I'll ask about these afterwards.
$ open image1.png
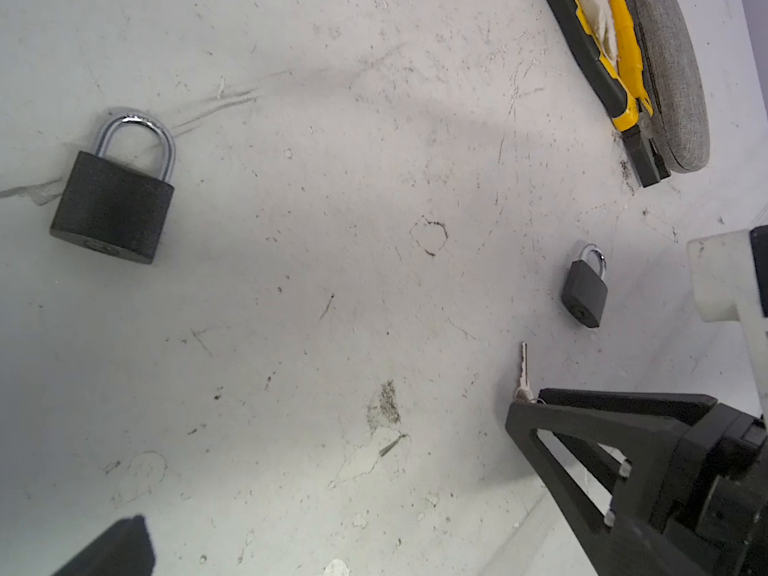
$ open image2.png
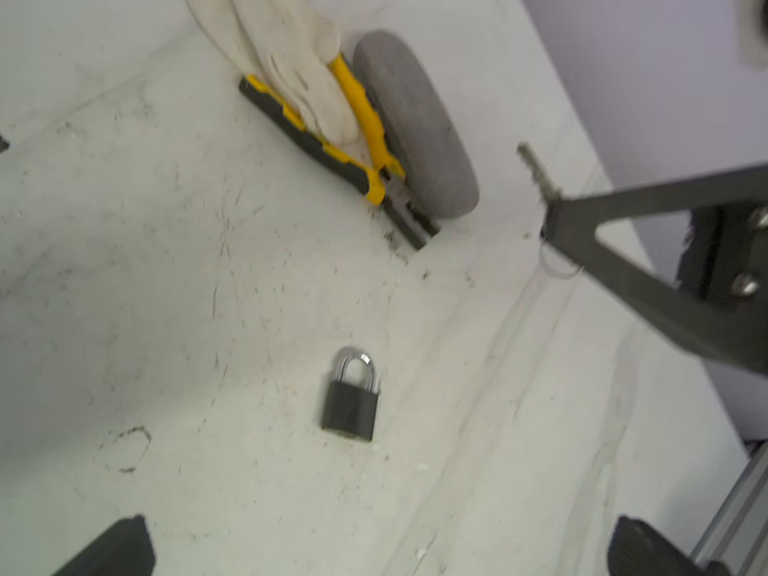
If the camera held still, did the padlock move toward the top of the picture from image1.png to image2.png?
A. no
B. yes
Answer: A
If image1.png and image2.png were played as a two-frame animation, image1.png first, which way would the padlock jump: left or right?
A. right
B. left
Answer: A
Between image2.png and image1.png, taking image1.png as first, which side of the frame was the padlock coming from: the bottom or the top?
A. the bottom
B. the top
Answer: B
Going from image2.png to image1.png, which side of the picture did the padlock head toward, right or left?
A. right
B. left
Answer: B
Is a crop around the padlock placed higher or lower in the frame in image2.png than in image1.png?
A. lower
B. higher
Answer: A
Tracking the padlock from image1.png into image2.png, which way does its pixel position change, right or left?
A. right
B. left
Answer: A
